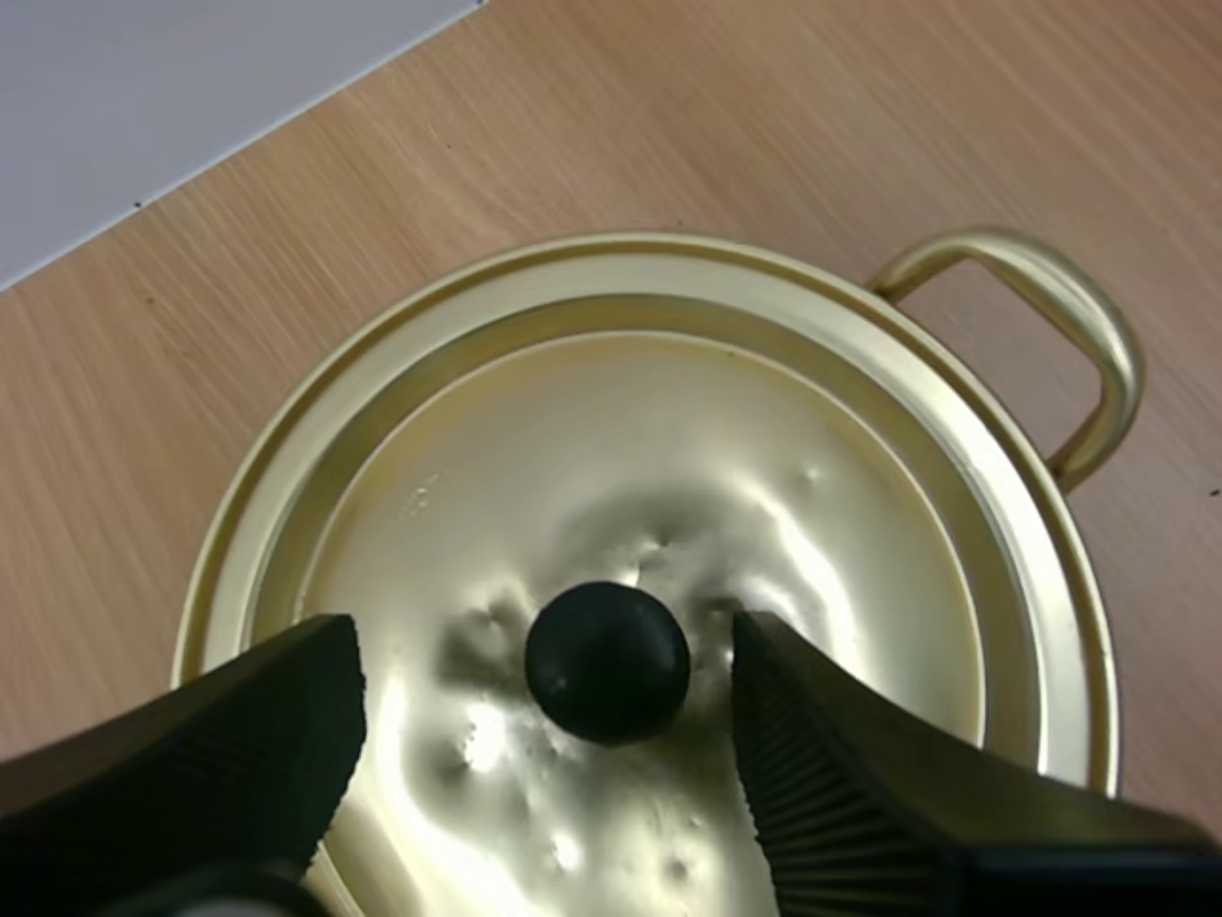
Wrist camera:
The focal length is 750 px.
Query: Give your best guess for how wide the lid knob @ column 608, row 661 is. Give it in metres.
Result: 0.026
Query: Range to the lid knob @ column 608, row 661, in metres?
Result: 0.108
